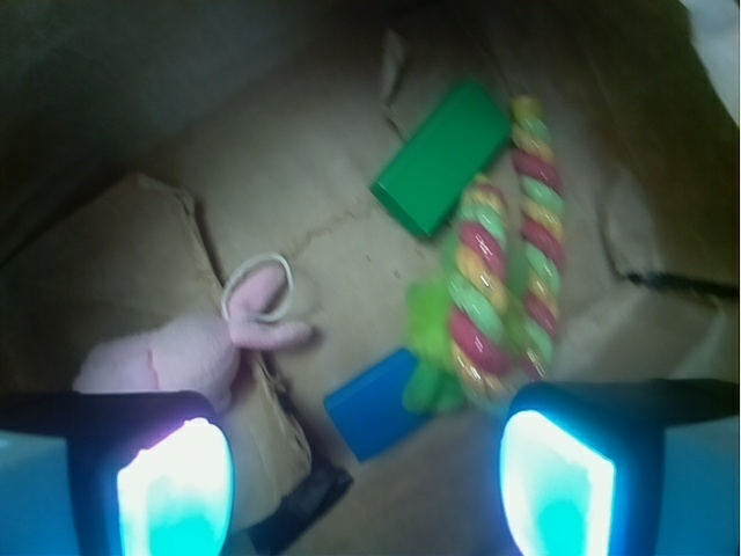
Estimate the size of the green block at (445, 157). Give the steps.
Real size ≈ 6.3 cm
Edge pixels: (396, 217), (492, 102)
Size in pixels = √((492 − 396)² + (217 − 102)²) = 150 px
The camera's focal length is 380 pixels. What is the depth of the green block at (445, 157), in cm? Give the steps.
Depth = focal length × real size ÷ size in pixels = 380 × 6.3 ÷ 150 = 16.0 cm
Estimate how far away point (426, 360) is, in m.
0.141
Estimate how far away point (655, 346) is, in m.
0.134
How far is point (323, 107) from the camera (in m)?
0.173
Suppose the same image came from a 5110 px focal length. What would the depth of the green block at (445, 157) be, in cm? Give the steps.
Depth = focal length × real size ÷ size in pixels = 5110 × 6.3 ÷ 150 = 214.6 cm
